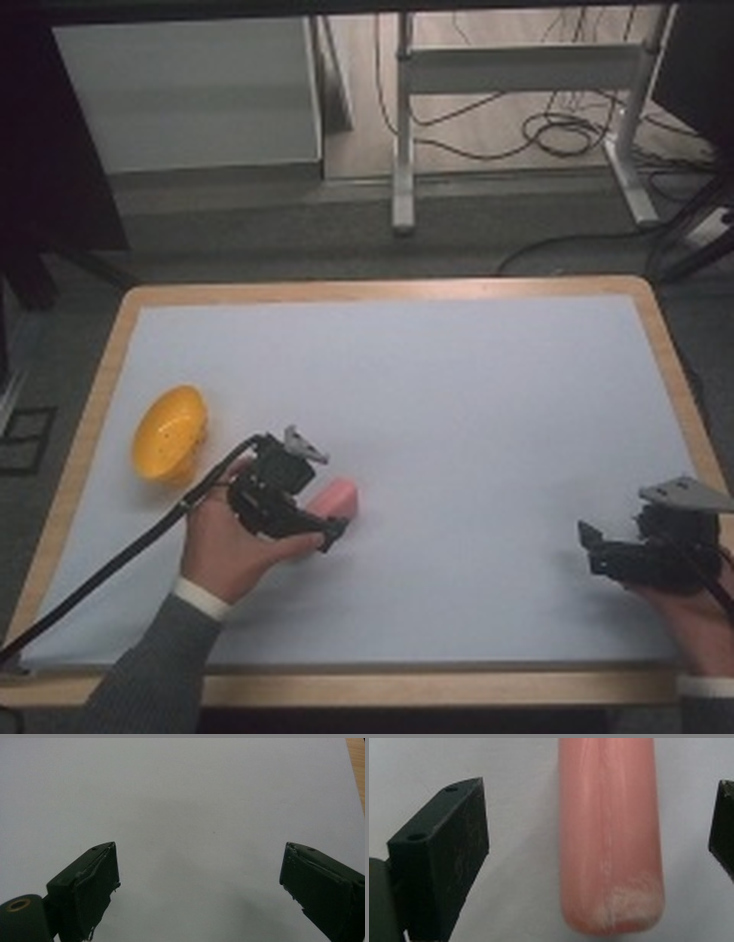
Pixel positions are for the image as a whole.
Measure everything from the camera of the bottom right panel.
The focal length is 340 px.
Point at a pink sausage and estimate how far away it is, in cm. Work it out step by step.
Position in the image: (608, 805)
Endpoints: (559, 809), (656, 804)
Span in the image = √((656 − 559)² + (809 − 804)²) = 97 px
Real span ≈ 2.8 cm
Depth = focal length × real span / span in the image = 340 × 2.8 / 97 = 9.8 cm
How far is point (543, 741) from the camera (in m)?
0.16
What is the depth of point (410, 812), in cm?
14.7
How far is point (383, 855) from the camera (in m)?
0.14
